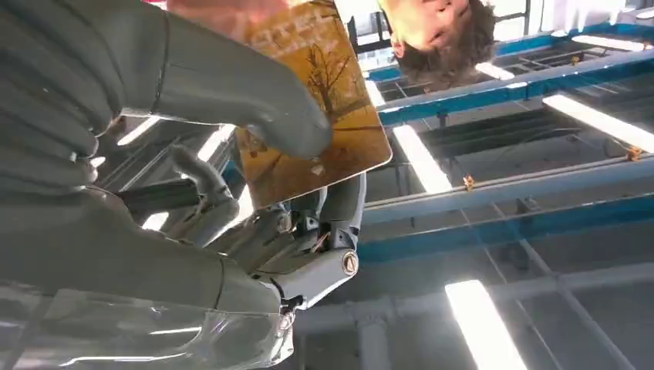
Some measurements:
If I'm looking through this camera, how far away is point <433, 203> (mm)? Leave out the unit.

2560

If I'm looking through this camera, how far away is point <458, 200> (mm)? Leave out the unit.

2515

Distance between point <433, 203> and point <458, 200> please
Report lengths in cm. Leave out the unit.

18.1

